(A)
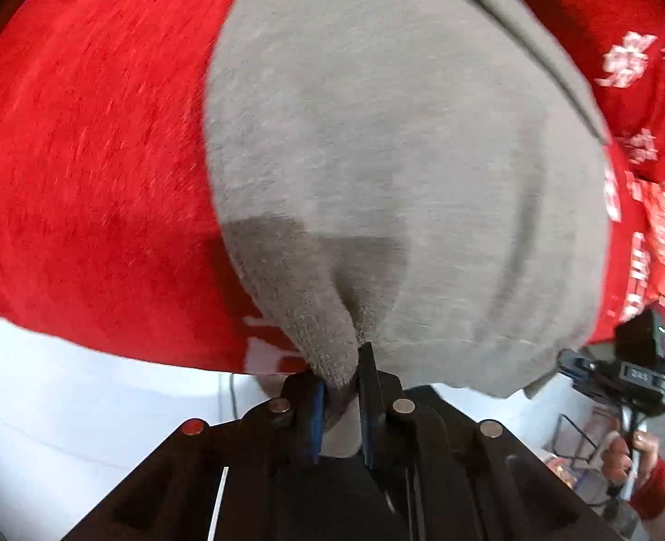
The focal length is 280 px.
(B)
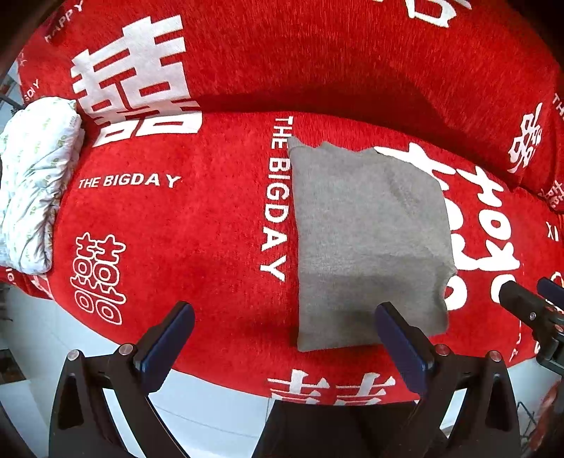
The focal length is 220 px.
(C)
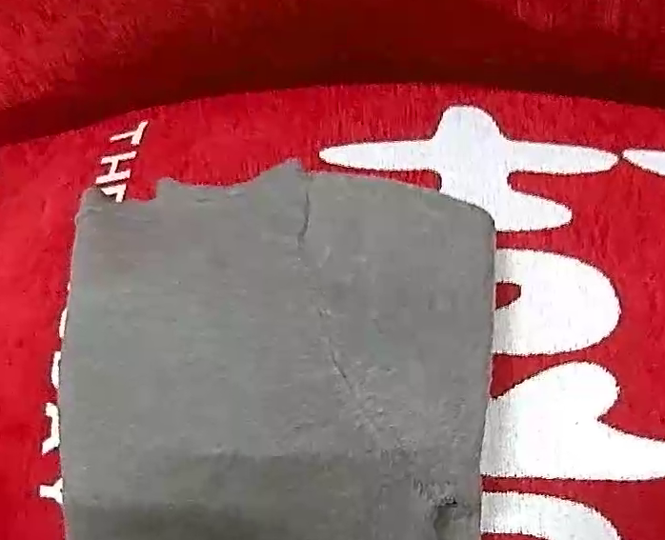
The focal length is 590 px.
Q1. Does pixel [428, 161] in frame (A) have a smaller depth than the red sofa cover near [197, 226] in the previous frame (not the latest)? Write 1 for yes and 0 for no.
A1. 1

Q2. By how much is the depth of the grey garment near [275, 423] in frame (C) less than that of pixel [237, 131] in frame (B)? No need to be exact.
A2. 0.12 metres.

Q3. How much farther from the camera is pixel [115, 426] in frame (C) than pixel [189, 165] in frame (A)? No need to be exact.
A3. 0.19 metres.

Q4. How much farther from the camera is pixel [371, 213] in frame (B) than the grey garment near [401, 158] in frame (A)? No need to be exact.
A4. 0.15 metres.

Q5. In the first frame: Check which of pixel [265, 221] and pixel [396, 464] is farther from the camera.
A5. Pixel [265, 221].

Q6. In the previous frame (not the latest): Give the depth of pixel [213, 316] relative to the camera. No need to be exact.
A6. 0.30 metres.

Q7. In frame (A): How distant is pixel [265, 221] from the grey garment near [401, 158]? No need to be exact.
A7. 0.06 metres.

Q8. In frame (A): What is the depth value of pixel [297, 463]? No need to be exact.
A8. 0.06 metres.

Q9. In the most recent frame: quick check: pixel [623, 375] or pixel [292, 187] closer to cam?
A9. Pixel [623, 375].

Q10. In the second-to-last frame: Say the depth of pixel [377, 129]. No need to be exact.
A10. 0.37 metres.

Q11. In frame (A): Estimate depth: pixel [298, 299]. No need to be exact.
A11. 0.10 metres.

